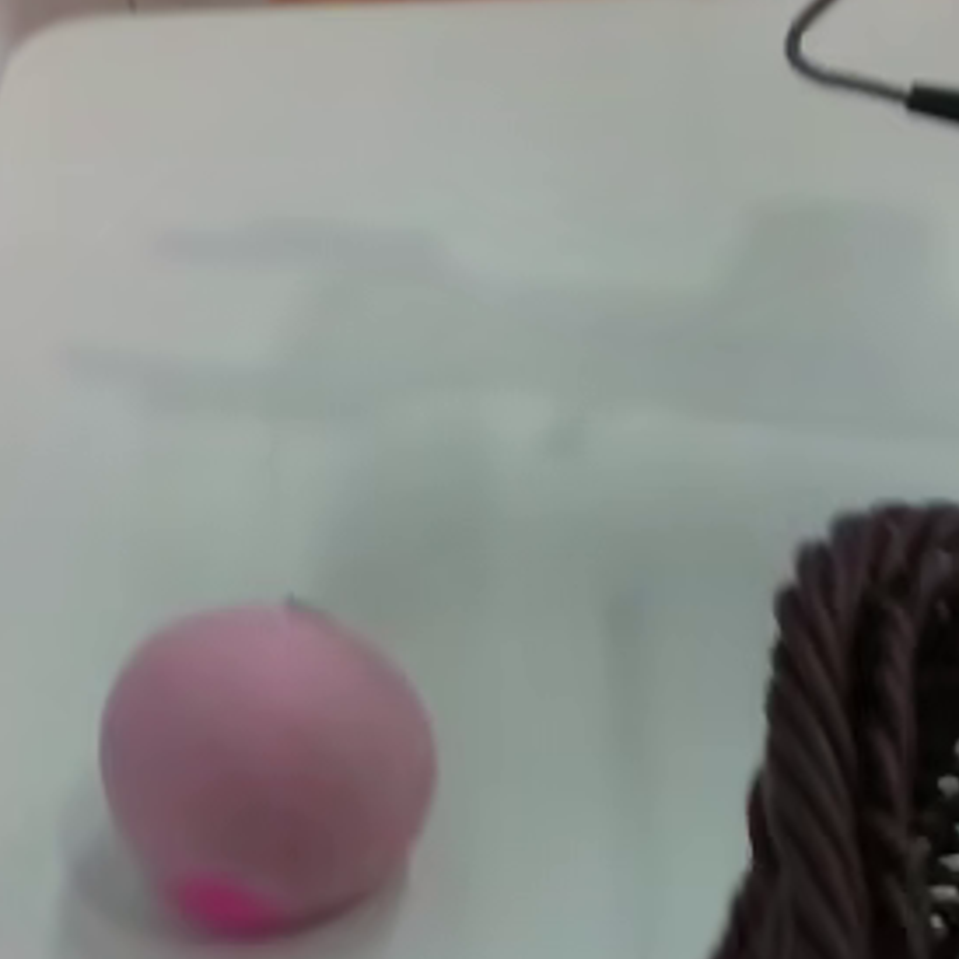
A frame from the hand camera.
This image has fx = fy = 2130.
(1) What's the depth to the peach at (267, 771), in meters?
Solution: 0.457 meters
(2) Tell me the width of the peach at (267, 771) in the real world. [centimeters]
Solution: 7.4 centimeters
